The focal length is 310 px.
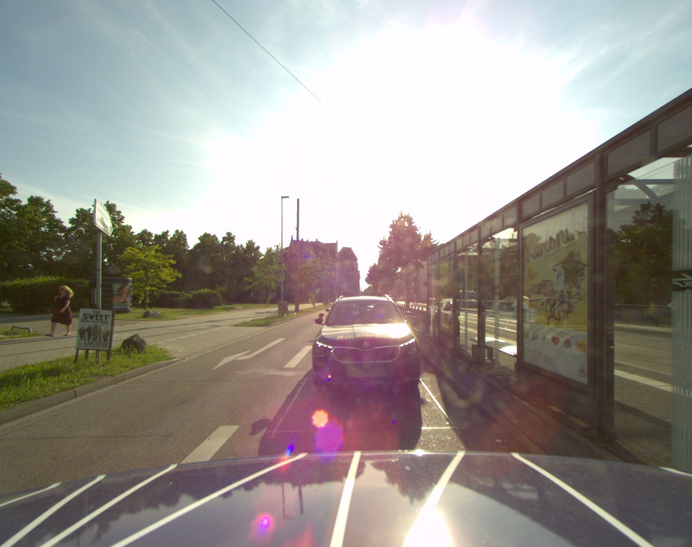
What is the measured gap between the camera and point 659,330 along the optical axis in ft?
40.0

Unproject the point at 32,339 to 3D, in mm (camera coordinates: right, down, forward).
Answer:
(-10555, 2271, 10675)

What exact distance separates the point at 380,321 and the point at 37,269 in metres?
44.6

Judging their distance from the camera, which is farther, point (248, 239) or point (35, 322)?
point (248, 239)

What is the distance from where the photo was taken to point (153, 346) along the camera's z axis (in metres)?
10.0

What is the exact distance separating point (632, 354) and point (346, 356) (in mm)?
9514

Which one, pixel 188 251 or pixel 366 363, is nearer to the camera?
pixel 366 363

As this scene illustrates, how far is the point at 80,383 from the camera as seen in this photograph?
228 inches

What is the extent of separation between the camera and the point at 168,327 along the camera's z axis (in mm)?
15028

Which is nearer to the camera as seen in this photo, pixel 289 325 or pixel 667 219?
pixel 667 219

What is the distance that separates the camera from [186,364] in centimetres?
791

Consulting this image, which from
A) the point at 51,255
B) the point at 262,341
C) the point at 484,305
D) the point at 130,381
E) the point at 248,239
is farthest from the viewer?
the point at 248,239

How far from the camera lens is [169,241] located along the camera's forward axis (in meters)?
53.0

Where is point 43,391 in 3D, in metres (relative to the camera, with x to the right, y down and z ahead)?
(-5.11, 2.02, 5.26)

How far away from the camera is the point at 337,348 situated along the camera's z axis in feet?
14.9

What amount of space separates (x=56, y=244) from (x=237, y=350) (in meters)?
39.4

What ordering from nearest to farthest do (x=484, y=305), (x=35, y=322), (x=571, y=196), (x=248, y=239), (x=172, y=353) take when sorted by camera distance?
1. (x=571, y=196)
2. (x=484, y=305)
3. (x=172, y=353)
4. (x=35, y=322)
5. (x=248, y=239)

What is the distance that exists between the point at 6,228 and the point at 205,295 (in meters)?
18.5

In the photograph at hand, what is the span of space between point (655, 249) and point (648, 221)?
1815 inches

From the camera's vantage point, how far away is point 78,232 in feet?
143

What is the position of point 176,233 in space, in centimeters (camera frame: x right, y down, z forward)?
(-2676, -606, 5059)

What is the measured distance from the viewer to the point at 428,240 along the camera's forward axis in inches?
641

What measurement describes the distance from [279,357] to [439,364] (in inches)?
170
